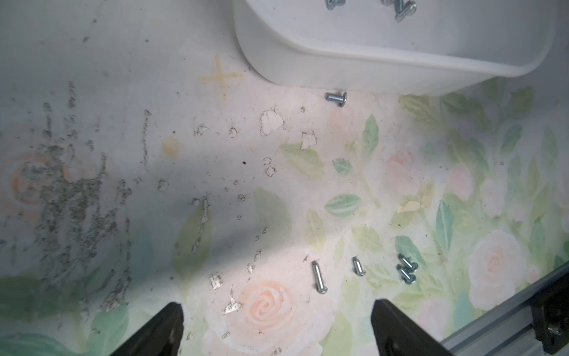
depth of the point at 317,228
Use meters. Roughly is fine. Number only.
0.18
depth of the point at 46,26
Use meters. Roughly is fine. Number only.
0.13
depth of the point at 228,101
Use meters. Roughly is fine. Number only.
0.16
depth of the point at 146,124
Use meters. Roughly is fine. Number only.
0.14
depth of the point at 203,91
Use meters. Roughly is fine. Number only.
0.15
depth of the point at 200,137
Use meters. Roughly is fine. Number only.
0.15
